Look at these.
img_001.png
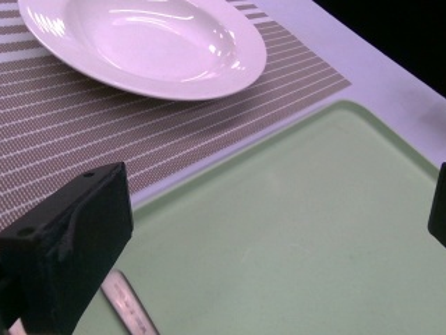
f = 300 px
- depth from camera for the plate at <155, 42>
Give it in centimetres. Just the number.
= 31.2
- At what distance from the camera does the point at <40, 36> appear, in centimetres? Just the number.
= 22.4
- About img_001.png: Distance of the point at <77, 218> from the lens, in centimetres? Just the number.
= 6.6
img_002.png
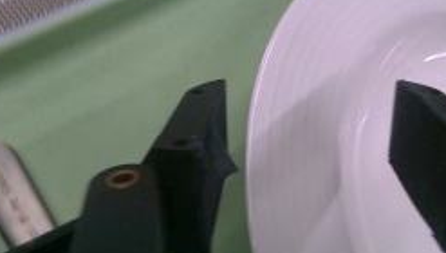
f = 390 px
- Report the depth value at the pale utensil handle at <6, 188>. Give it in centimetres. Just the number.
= 12.3
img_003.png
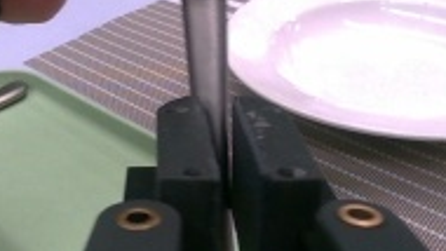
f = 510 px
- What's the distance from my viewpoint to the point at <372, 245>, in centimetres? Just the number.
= 7.0
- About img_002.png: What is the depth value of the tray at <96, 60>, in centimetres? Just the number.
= 14.2
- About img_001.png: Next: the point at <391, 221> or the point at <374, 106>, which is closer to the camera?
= point at <391, 221>
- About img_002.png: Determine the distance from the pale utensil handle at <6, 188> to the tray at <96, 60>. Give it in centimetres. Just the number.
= 4.9
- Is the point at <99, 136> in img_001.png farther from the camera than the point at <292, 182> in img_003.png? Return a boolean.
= true
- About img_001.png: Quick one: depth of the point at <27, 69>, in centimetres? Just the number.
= 25.0
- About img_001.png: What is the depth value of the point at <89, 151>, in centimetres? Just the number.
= 22.0
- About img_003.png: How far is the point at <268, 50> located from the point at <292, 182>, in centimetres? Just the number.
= 25.8
